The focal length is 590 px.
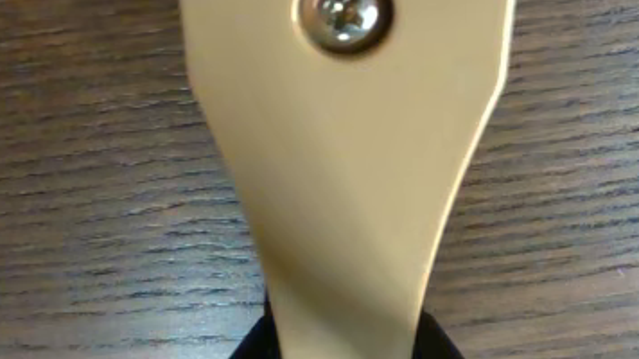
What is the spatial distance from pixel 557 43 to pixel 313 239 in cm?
4.1

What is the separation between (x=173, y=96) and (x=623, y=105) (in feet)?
0.203

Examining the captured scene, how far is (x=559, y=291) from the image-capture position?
0.302 feet

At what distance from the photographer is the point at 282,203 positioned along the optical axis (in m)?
0.064

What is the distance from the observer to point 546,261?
90mm

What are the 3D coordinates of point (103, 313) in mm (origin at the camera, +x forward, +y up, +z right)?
(101, -22, -36)

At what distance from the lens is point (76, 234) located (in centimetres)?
9.4

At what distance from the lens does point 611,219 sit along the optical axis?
0.085 m

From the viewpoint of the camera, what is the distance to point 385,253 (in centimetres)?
6.7

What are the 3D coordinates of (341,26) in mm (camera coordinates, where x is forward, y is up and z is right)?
(52, 14, 2)

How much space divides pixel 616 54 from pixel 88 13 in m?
0.070

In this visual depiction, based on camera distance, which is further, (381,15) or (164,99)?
(164,99)

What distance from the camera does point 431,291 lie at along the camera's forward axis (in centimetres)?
9.4

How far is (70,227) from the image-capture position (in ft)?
0.305

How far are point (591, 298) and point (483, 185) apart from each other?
0.092 feet

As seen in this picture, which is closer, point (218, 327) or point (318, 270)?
point (318, 270)

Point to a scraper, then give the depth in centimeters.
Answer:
(341, 137), 5.8 centimeters
